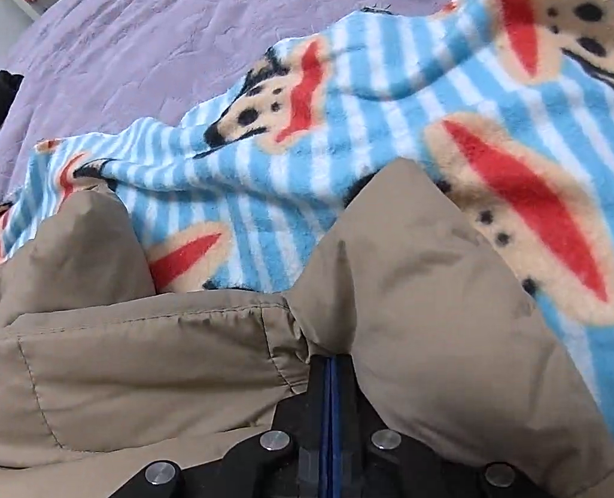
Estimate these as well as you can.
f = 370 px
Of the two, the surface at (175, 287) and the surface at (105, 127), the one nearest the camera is the surface at (175, 287).
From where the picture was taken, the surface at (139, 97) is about 0.25 m away.
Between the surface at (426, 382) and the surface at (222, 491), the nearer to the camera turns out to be the surface at (222, 491).
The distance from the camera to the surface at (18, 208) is 0.23 m.
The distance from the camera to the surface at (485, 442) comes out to 0.07 m.
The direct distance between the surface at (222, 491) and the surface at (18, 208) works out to 0.29 m.
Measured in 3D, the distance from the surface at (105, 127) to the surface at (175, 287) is 0.18 m.
